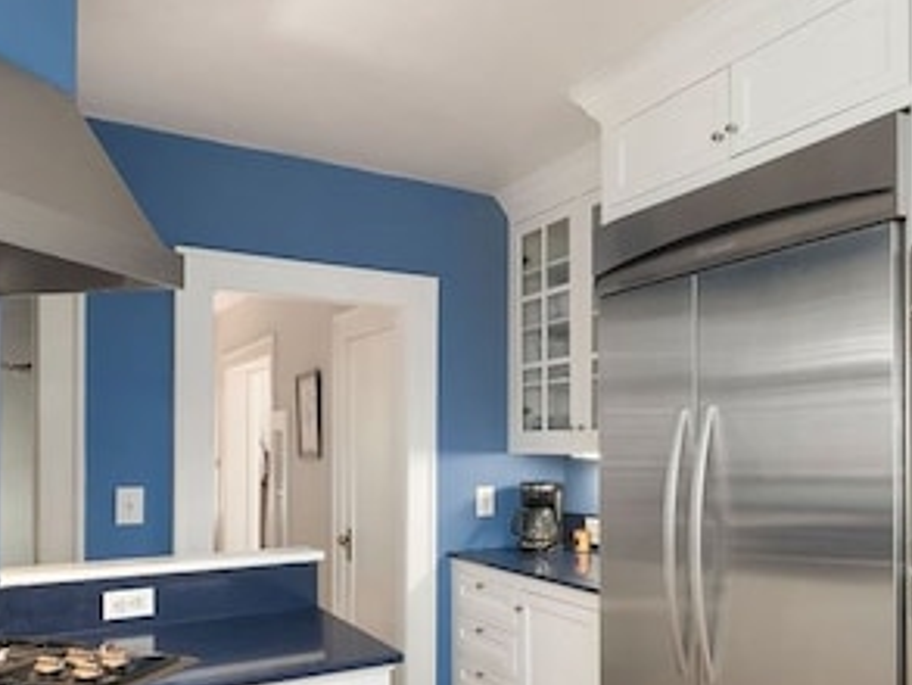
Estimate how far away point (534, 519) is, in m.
3.738
